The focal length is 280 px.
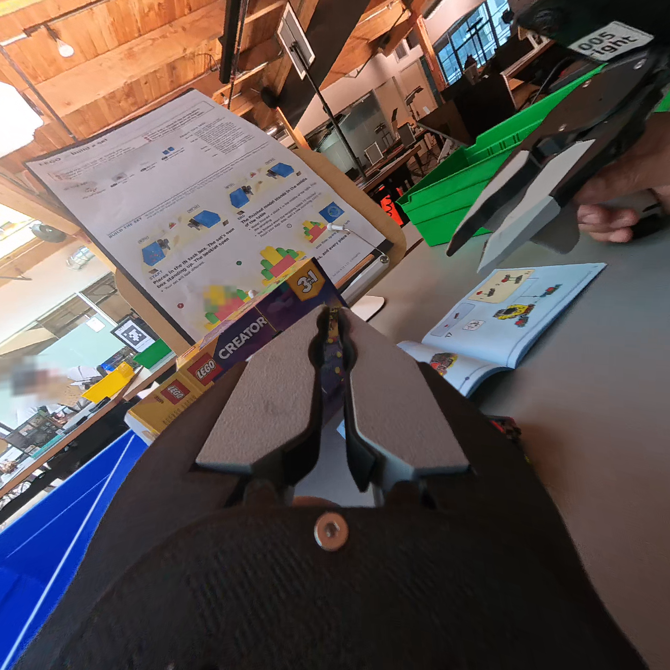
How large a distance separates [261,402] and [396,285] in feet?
1.398

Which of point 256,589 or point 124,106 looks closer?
point 256,589

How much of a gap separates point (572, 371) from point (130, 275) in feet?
1.421

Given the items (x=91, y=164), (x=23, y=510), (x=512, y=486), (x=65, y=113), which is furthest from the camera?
(x=65, y=113)

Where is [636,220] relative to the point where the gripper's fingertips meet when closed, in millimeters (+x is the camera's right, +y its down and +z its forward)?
(244, -77, 74)

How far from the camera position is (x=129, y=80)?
11.007 feet

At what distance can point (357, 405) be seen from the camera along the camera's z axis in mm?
79

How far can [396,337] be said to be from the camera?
345 mm

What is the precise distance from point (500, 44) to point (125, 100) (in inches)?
238.90

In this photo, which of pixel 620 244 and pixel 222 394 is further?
pixel 620 244

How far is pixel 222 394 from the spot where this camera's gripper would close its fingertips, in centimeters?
8.3

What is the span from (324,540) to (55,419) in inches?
82.63

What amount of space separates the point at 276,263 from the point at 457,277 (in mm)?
239

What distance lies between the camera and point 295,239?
38.2 centimetres

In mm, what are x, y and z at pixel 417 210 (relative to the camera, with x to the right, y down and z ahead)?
(140, -211, 478)

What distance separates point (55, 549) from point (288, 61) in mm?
6930

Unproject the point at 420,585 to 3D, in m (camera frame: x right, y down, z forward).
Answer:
(0.013, 0.039, 0.044)

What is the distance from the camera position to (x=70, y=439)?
4.183 ft

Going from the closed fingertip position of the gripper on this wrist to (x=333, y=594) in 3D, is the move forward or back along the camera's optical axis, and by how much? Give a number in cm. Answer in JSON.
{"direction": "back", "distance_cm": 11.0}

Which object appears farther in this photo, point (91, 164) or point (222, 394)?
point (91, 164)

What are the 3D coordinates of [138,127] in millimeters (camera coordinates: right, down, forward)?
(-308, -325, 440)

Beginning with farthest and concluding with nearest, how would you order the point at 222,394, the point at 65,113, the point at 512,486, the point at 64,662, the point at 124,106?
the point at 124,106, the point at 65,113, the point at 222,394, the point at 512,486, the point at 64,662

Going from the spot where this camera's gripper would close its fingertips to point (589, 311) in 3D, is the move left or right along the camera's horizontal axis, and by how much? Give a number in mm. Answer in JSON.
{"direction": "right", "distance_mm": 194}

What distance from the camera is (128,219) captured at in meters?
0.357

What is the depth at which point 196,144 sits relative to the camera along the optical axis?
0.422 metres

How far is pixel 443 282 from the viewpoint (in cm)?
38.5

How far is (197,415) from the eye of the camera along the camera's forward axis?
7.6 centimetres
